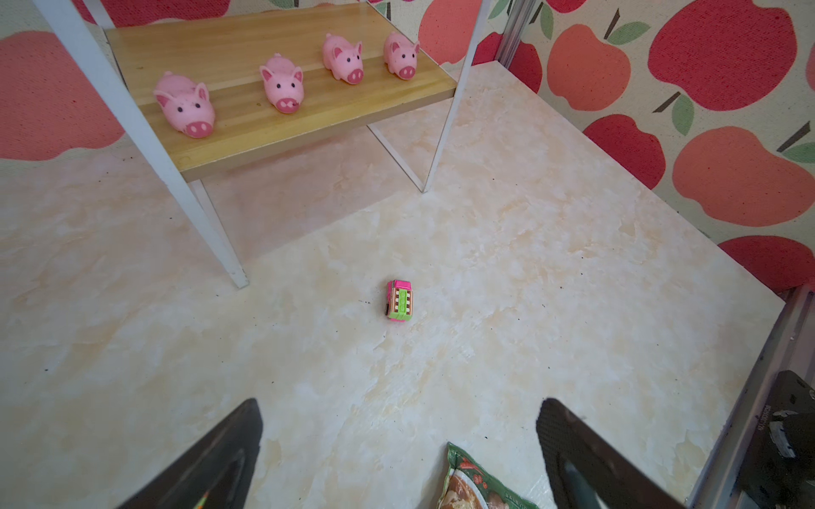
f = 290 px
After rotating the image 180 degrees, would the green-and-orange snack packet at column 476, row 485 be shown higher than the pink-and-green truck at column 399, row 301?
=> yes
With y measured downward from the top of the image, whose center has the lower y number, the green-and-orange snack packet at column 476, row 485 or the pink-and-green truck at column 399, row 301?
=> the pink-and-green truck
